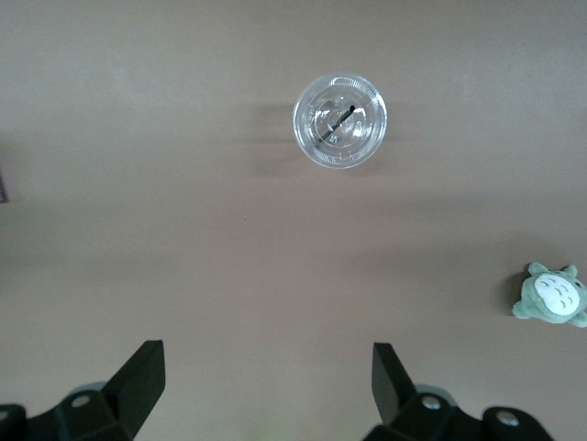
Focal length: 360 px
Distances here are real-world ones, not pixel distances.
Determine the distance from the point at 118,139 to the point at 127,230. Measured in 3D, the distance from the point at 118,139 to the point at 127,230 is 14 centimeters.
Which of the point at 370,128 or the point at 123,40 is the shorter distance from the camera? Between the point at 370,128 and the point at 123,40, the one that comes first in depth is the point at 370,128.
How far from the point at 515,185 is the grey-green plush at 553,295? A string stretched from the grey-green plush at 553,295 to the point at 515,185 would measure 17 centimeters.
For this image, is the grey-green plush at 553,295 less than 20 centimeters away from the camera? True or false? False.
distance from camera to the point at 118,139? The camera depth at the point at 118,139 is 51 centimeters.
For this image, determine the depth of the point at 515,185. The point at 515,185 is at a depth of 53 centimeters.
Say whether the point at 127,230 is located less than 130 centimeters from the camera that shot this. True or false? True.
